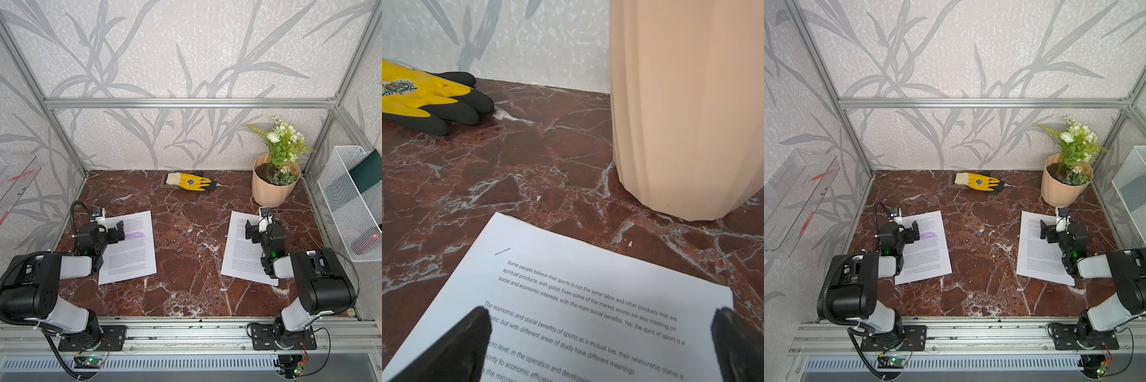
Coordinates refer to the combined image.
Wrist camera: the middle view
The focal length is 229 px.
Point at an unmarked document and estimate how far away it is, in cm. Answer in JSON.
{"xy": [591, 263], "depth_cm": 19.4}
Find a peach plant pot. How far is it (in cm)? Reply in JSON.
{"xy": [722, 104], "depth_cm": 13.3}
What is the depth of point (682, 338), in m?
0.161
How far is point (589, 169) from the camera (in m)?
0.273
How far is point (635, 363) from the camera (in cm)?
15.0
